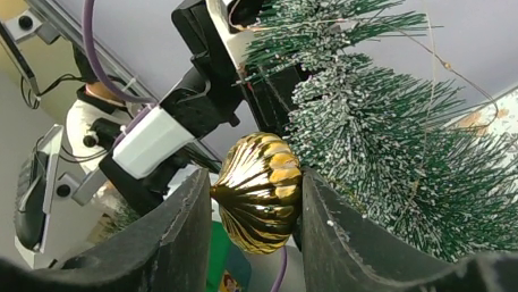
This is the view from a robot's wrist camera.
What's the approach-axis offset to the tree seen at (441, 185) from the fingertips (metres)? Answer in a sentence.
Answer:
Measured along the approach axis, the fingertips are short of the tree seen at (441, 185) by 0.023 m.
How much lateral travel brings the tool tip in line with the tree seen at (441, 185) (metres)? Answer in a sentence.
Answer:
The side offset from the fingertips to the tree seen at (441, 185) works out to 0.082 m right.
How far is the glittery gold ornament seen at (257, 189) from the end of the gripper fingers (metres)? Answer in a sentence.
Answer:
The Euclidean distance from the gripper fingertips to the glittery gold ornament seen at (257, 189) is 0.017 m.
